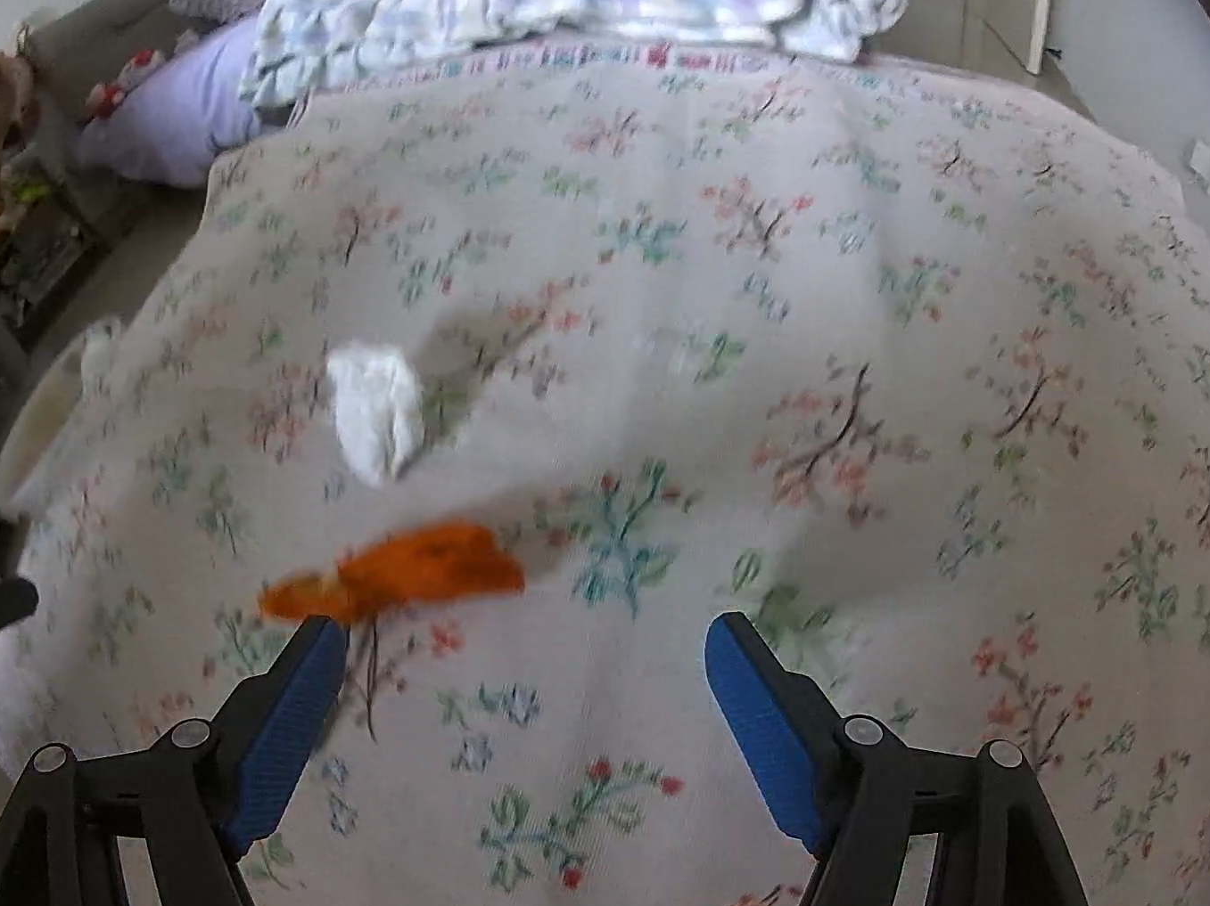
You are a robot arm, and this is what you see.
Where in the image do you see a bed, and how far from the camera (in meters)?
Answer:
836,296, 0.170 m
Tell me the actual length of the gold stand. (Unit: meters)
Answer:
Not in frame
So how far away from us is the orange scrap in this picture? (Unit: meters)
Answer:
0.147 m
